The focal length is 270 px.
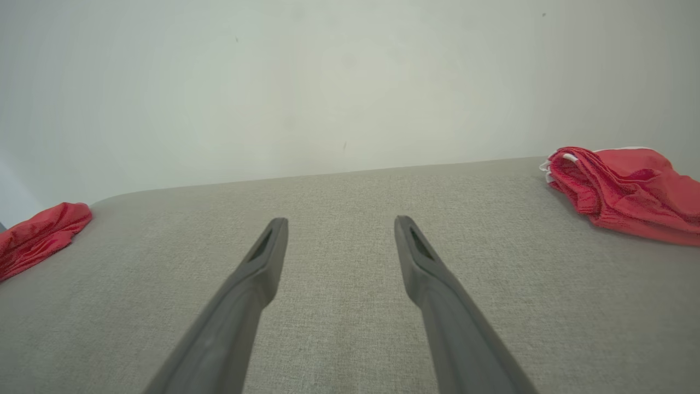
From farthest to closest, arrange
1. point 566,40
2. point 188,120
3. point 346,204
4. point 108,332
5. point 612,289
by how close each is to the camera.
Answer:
point 188,120
point 566,40
point 346,204
point 108,332
point 612,289

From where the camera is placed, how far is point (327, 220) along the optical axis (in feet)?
1.062

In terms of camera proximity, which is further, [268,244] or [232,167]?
[232,167]

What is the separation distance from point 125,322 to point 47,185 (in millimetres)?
972

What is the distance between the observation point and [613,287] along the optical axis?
0.199m

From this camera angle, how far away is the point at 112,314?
0.249 m

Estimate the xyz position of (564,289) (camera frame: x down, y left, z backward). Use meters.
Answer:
(0.072, -0.168, -0.204)

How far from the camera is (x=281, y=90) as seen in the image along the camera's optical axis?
565mm

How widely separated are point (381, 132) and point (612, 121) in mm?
441

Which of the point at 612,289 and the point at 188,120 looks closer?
the point at 612,289

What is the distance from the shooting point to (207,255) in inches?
11.77

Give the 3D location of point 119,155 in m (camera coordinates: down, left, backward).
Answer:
(-0.111, 0.624, -0.712)

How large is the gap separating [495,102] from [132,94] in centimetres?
80.7

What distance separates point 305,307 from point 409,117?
44.6 centimetres

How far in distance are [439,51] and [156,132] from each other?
677 mm

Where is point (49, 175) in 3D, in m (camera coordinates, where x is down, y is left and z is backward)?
(-0.066, 0.939, -0.796)

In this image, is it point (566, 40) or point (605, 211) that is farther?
point (566, 40)

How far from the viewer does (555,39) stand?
44.8 cm

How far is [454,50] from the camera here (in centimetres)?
48.2

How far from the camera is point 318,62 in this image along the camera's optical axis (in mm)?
529

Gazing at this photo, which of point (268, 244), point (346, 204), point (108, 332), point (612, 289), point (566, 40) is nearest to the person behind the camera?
point (268, 244)

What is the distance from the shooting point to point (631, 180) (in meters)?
0.226

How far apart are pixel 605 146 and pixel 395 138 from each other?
0.416 m
